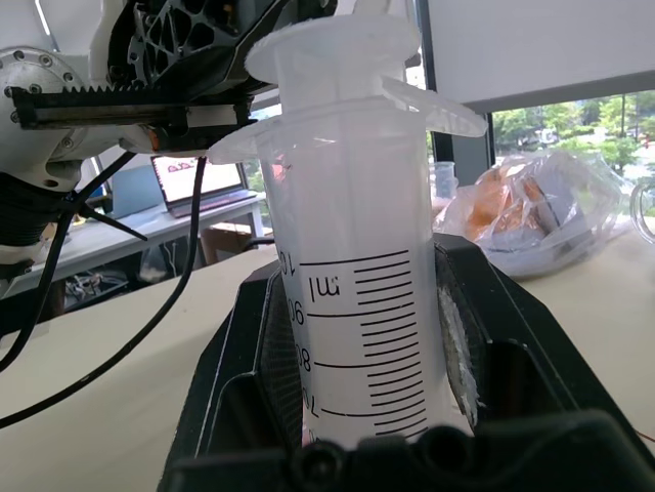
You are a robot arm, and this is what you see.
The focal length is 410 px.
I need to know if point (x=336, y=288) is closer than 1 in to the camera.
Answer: No.
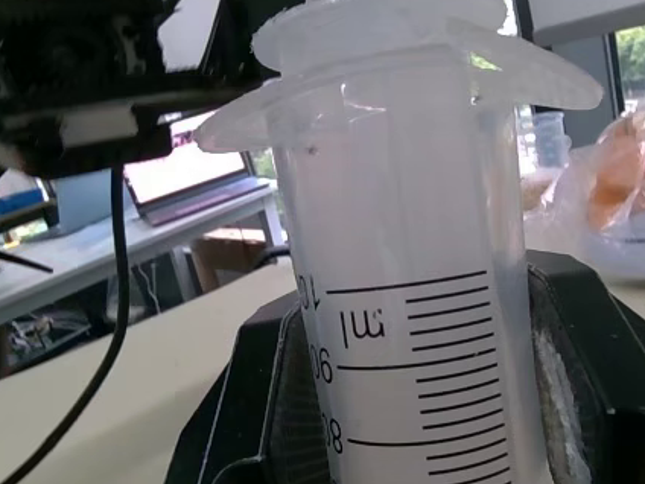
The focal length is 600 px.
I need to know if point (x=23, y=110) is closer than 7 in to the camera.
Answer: Yes.
